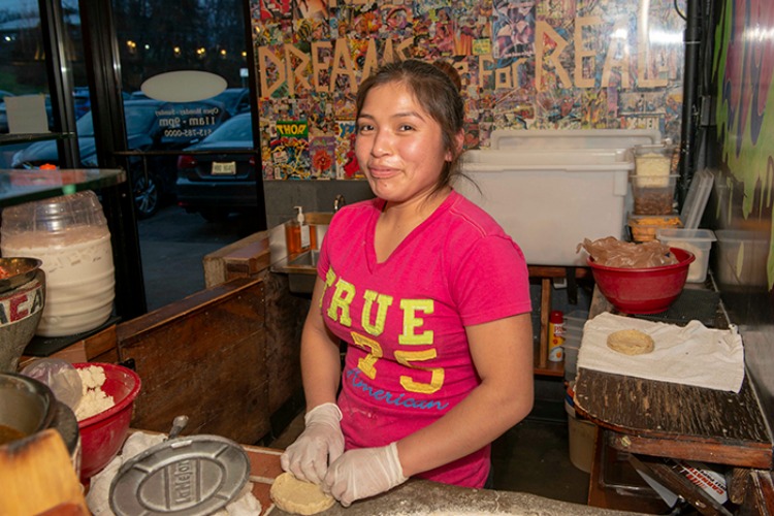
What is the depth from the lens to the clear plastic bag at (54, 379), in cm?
134.3
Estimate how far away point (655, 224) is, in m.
2.84
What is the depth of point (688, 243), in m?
2.55
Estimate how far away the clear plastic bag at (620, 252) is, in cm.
231.4
